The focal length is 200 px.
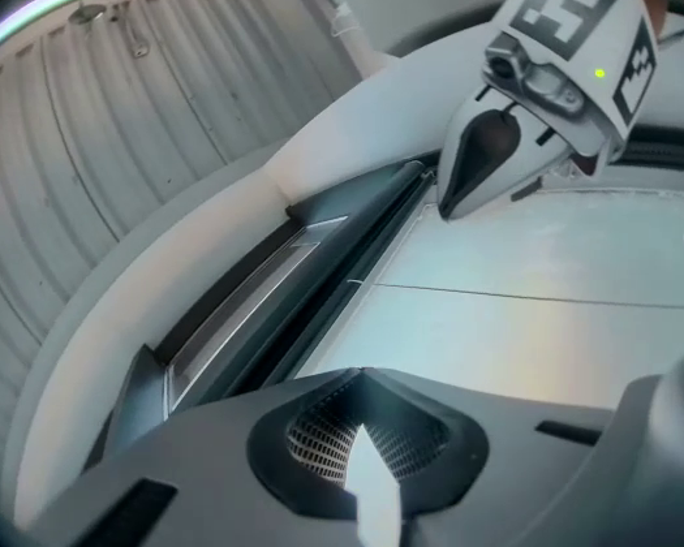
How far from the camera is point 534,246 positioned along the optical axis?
201 millimetres

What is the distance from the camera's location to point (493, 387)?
0.437ft

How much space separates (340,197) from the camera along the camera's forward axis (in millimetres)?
708

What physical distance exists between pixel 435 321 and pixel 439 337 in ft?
0.081

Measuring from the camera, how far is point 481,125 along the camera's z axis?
0.352 feet

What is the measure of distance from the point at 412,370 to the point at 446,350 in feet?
0.138

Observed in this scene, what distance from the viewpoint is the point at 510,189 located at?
98 millimetres

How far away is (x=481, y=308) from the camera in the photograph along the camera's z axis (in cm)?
19.5

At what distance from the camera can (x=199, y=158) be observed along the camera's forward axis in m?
0.939

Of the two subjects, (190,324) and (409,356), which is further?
(190,324)

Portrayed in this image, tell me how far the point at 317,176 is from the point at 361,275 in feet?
2.193

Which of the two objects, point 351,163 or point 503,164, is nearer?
point 503,164

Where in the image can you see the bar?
(270, 298)

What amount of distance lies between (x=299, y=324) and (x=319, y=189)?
2.398 feet

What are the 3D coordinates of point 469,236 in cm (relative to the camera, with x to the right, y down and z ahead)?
(21.7, -6.5, 29.4)

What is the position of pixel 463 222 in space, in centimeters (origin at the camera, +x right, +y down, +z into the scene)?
(23.3, -10.2, 33.5)

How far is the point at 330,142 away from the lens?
1.968 feet
